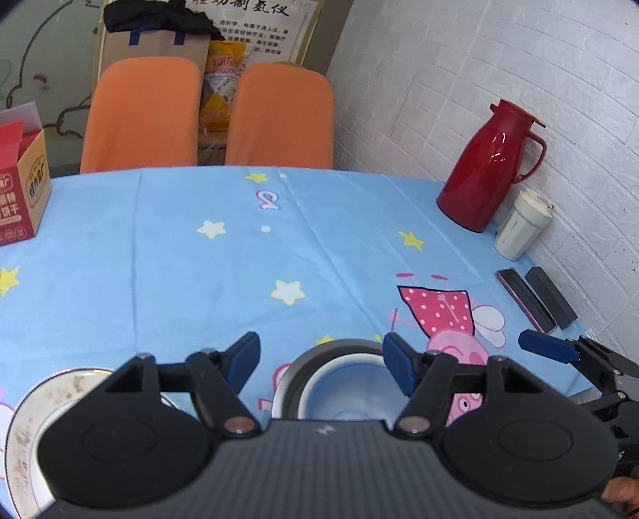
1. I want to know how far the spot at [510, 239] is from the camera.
The spot at [510, 239] sits about 0.548 meters away.
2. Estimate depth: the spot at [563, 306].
Estimated at 0.452 meters.
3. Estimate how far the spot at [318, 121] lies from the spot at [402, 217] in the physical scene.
It comes to 0.604 meters.
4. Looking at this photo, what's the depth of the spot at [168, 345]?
I'd say 0.235 meters.
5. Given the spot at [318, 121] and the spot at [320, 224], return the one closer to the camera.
The spot at [320, 224] is nearer.
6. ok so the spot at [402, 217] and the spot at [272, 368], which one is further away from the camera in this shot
The spot at [402, 217] is further.
